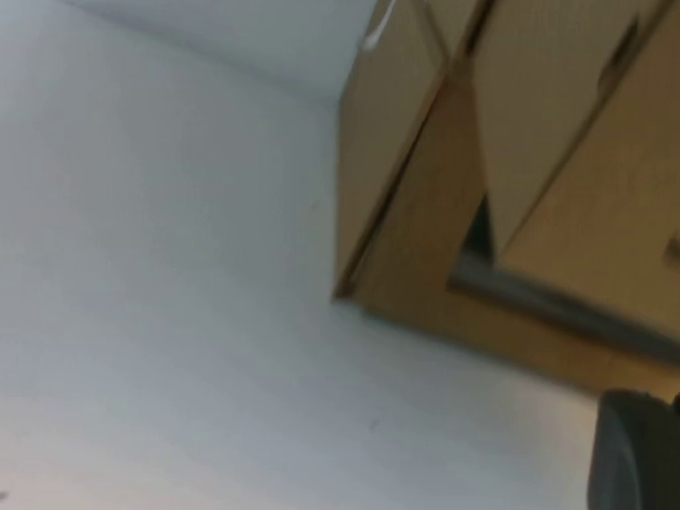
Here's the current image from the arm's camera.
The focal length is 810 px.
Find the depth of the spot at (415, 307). Looks like 44.8 centimetres.
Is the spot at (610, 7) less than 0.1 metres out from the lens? no
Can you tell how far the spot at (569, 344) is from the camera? 45.9 centimetres.
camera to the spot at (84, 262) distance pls 39.8 centimetres or so.
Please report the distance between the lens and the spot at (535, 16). The spot at (535, 16) sits about 32.0 centimetres away.
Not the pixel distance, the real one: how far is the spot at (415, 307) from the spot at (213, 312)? My estimate is 11.4 centimetres.
